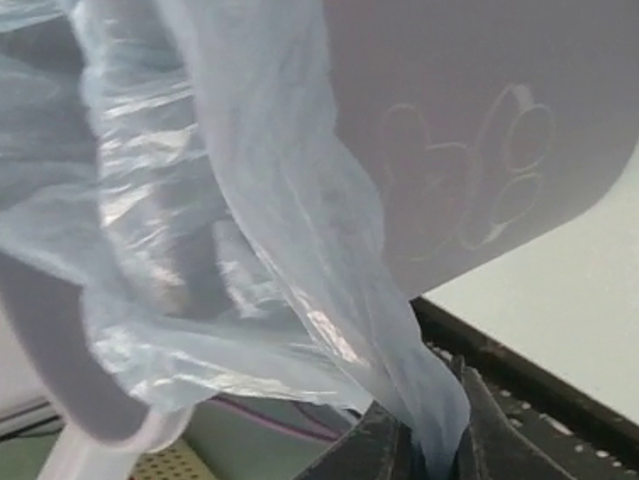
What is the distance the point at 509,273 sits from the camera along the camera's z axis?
0.461 metres

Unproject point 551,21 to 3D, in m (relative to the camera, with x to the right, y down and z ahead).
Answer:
(0.096, -0.090, 0.296)

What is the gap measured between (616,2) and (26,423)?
81.6cm

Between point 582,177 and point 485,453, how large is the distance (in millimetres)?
277

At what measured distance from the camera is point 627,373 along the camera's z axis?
39.9 cm

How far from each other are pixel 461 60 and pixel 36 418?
79.9cm

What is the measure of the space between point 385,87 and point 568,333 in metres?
0.250

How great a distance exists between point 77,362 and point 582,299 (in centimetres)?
27.6

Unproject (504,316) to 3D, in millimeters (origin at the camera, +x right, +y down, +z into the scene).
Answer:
(123, 51, 474)

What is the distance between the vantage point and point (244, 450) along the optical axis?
861 millimetres

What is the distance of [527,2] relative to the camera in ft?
0.945

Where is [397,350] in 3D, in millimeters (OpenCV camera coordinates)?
(12, 17, 114)

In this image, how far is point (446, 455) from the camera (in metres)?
0.108

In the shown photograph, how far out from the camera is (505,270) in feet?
1.516

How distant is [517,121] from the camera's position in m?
0.288

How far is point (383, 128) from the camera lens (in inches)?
9.72

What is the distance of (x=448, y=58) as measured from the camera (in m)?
0.261
